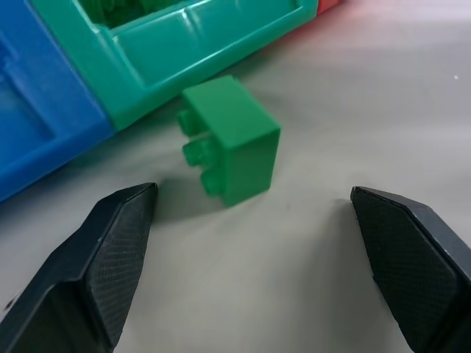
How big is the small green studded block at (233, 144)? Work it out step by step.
Actual span ≈ 4.1 cm
Edges: (206, 83), (256, 194)
Span in the image = √((256 − 206)² + (194 − 83)²) = 122 px
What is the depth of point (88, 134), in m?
0.088
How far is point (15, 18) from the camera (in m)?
0.079
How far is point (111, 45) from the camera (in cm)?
8.9
